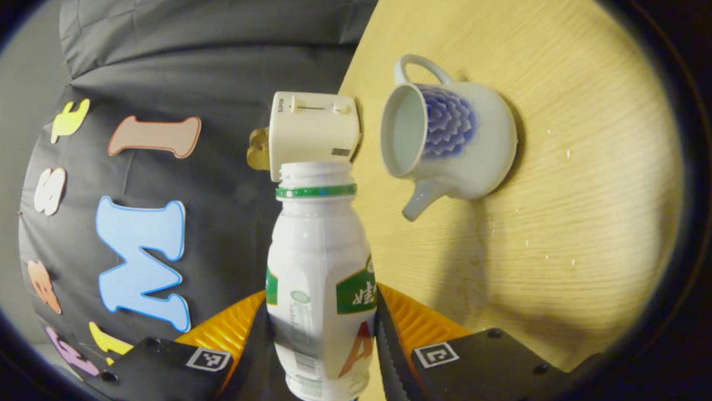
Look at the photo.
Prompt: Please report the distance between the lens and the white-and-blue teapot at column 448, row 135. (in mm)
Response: Roughly 141 millimeters.

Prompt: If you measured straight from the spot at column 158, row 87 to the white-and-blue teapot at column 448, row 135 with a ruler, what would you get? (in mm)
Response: That's roughly 902 millimeters.

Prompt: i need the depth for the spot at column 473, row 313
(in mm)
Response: Approximately 172 millimeters.

